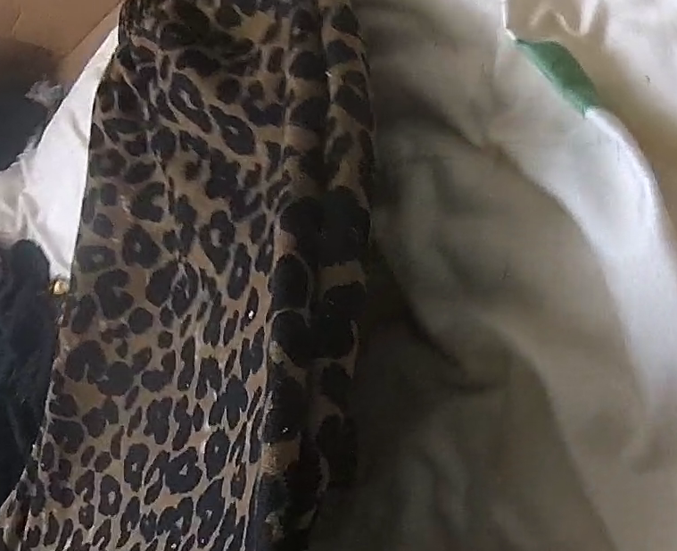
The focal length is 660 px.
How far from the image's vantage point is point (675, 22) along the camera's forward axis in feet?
0.551

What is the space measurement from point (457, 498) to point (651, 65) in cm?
14.5

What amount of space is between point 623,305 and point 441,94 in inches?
4.77

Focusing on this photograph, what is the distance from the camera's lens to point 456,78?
239mm

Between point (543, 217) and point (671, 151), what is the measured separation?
0.045m

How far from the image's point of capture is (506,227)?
204 millimetres

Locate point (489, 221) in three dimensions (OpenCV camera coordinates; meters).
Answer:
(0.049, -0.018, 0.210)

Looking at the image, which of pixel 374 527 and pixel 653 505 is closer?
pixel 653 505

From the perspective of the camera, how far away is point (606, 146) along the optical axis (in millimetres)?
164

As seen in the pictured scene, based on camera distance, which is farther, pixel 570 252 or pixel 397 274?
pixel 397 274

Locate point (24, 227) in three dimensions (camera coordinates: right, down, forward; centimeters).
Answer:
(-34.5, -6.6, 67.5)

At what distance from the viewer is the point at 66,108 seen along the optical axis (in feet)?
2.081

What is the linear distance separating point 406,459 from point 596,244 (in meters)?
0.096

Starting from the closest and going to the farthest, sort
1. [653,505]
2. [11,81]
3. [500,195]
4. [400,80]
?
[653,505]
[500,195]
[400,80]
[11,81]

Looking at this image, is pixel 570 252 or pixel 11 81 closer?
pixel 570 252

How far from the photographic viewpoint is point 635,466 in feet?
0.495

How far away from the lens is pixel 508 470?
0.182 metres

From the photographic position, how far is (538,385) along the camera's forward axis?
7.12 inches

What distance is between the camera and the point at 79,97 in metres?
0.600

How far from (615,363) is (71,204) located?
519 mm

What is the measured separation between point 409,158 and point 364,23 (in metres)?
0.085

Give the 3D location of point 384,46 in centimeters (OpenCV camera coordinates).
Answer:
(2.1, -10.0, 27.4)

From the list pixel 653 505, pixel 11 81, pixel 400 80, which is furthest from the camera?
pixel 11 81
